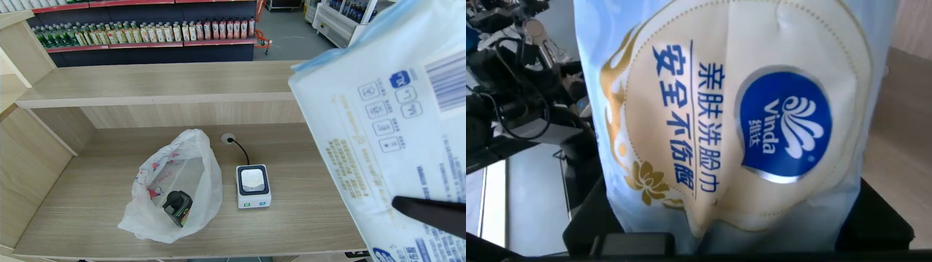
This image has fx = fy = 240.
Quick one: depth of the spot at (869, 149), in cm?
From the lens, the spot at (869, 149) is about 44.9 cm away.
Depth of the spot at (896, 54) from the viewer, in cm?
In this image, the depth of the spot at (896, 54) is roughly 52.3 cm.
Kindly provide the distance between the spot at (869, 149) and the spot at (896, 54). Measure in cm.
The real-world distance between the spot at (869, 149) and the spot at (896, 54) is approximately 24.8 cm.
